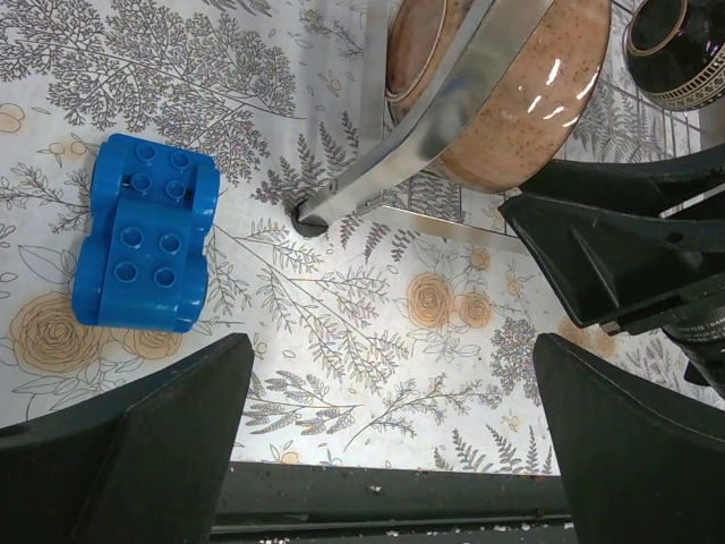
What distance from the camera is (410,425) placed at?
319 millimetres

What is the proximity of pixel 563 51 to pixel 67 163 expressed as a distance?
9.51 inches

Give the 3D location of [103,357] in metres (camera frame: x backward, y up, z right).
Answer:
(-0.251, -0.043, -0.128)

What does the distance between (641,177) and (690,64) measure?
0.610ft

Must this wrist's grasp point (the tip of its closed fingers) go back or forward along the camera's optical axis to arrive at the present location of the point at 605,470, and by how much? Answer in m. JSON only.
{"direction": "back", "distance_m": 0.054}

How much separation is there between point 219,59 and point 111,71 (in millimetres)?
59

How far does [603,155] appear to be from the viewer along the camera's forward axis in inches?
17.65

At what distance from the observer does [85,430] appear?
0.251ft

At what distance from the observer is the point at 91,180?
25.9 centimetres

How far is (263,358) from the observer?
0.28 meters

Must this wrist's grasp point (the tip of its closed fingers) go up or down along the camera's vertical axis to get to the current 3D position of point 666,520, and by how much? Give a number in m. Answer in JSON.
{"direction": "down", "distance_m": 0.019}

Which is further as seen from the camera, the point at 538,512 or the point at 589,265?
the point at 538,512

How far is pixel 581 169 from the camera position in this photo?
253 mm

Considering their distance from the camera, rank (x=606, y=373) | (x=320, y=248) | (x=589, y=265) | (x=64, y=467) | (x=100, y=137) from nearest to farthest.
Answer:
(x=64, y=467), (x=606, y=373), (x=589, y=265), (x=100, y=137), (x=320, y=248)

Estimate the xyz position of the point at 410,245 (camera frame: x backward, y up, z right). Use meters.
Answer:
(-0.338, 0.018, 0.034)

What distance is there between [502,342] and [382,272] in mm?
113

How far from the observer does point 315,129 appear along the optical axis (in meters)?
0.32

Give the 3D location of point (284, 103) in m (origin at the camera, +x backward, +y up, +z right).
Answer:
(-0.311, 0.106, -0.048)

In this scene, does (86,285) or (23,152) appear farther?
(23,152)

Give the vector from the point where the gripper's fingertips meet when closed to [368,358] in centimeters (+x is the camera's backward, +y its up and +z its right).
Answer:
(-16.4, -3.5, -0.6)

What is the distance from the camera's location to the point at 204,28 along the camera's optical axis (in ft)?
0.97

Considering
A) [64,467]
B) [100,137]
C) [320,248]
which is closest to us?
[64,467]

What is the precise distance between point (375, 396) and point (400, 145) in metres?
0.18

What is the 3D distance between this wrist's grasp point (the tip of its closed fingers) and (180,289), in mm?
129

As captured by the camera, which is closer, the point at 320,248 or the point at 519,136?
the point at 519,136

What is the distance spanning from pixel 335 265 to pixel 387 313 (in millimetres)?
47

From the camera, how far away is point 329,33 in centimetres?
33.2
